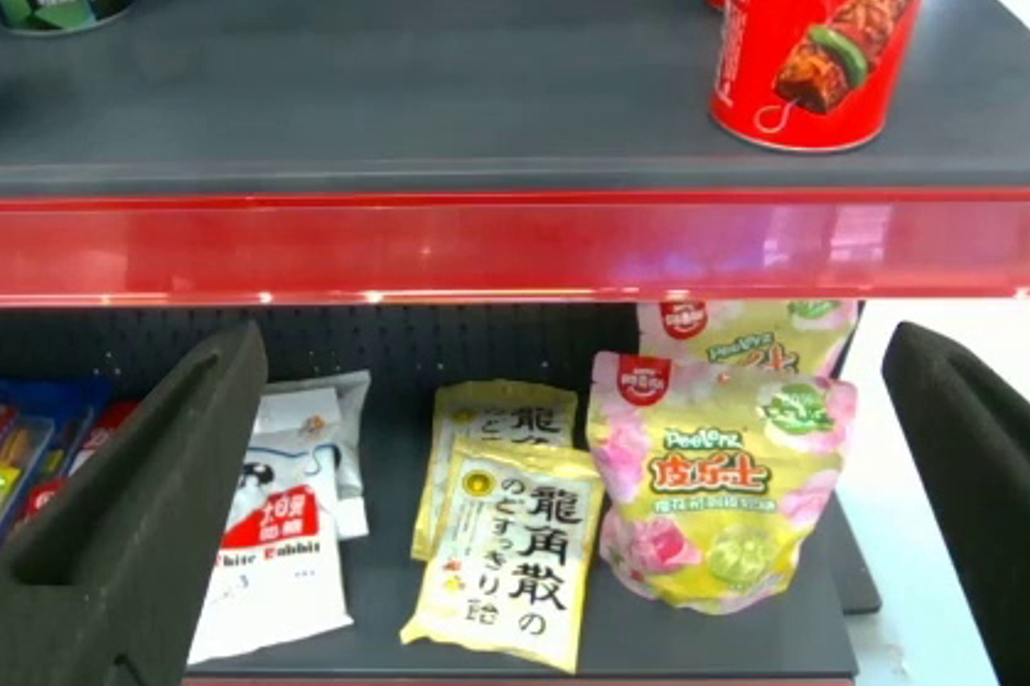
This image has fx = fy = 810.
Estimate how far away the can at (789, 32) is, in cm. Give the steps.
Actual span ≈ 6.1 cm
Edge pixels: (726, 24), (906, 49)
Span in the image = √((906 - 726)² + (49 - 24)²) = 182 px
Depth = focal length · actual span / span in the image = 810 · 6.1 / 182 = 27.1 cm
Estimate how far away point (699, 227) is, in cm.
29.1
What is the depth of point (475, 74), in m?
0.36
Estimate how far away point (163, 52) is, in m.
0.39
